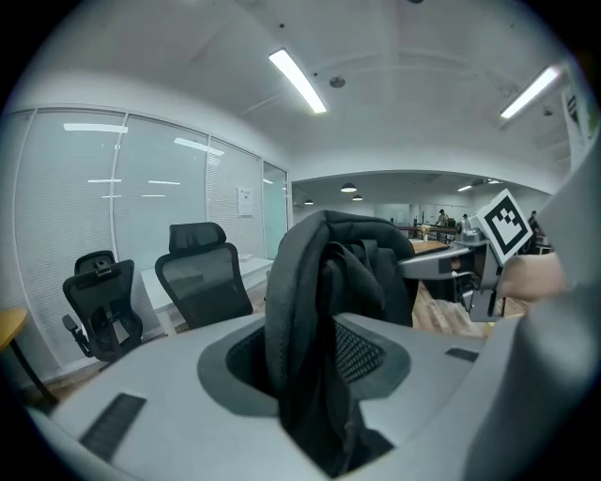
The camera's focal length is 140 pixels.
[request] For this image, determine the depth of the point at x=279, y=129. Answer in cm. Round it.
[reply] Approximately 275 cm
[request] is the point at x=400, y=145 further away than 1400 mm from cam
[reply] Yes
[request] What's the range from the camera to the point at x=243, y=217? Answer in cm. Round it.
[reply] Approximately 214 cm
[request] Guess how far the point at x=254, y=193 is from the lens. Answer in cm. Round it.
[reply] Approximately 232 cm
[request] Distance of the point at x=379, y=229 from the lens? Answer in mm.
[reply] Approximately 153 mm
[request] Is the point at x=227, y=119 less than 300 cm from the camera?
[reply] Yes
